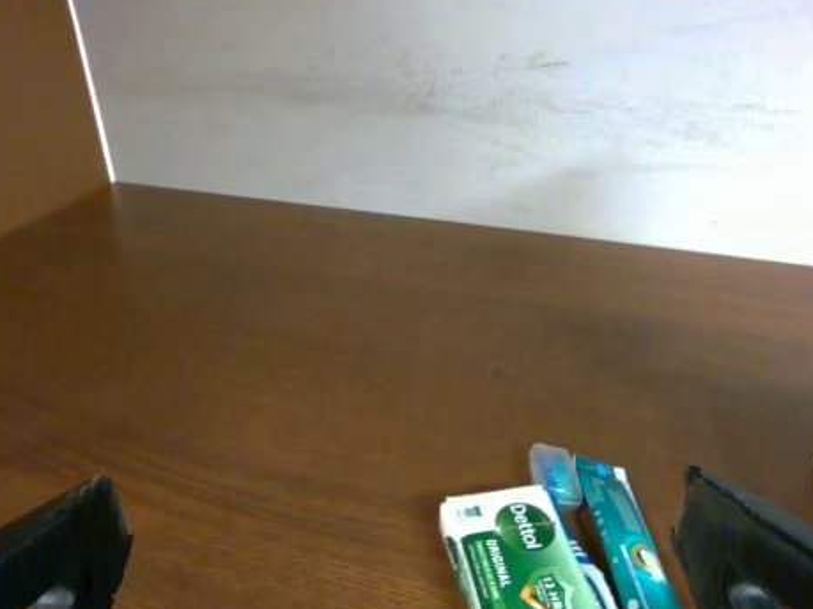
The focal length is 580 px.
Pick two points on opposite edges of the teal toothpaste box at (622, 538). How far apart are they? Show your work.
Actual size ≈ 2.4 cm
Edge pixels: (602, 546), (647, 530)
Size in the image = √((647 - 602)² + (546 - 530)²) = 48 px
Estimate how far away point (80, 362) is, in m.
0.418
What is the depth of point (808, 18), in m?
0.475
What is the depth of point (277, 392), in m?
0.391
